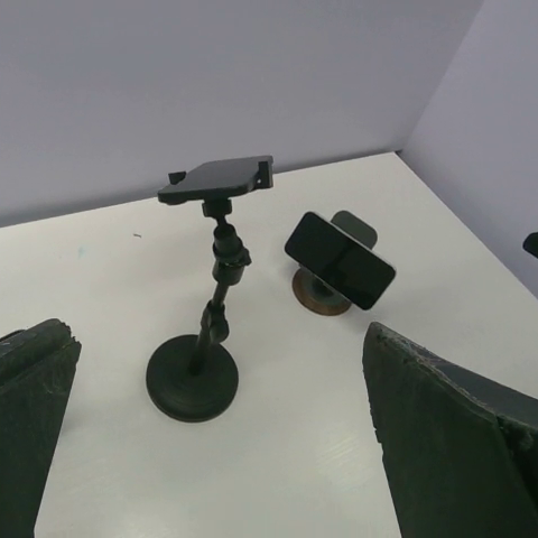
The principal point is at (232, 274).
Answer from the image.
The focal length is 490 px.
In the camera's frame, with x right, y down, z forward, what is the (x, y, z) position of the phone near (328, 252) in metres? (0.129, -0.029, 0.649)
